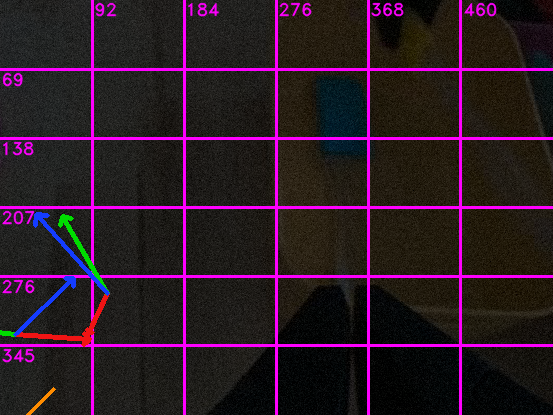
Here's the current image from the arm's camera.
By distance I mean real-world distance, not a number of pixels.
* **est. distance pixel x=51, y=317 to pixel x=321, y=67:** 219 mm.
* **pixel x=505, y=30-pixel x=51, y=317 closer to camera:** Pixel x=51, y=317.
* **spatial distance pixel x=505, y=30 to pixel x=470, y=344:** 180 mm.
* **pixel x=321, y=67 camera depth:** 431 mm.
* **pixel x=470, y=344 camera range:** 371 mm.
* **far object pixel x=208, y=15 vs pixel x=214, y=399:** Pixel x=208, y=15.
